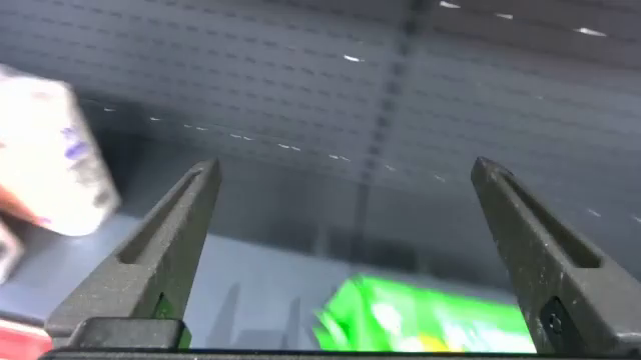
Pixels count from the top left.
Query: how far away is the point at (x=228, y=48) from the camera in this shot
Result: approx. 0.422 m
Query: Give the depth of the point at (x=341, y=201) relative to the camera.
Result: approx. 0.474 m
Query: I'd like the distance from the camera to the point at (x=522, y=91).
Result: approx. 0.389 m
Query: Judging from the image, how far is the point at (x=522, y=91) from the point at (x=228, y=48)?
Result: approx. 0.363 m
Query: What's the front-to-back distance from the point at (x=404, y=336) to the point at (x=532, y=157), relative to the camera?
Result: approx. 0.206 m
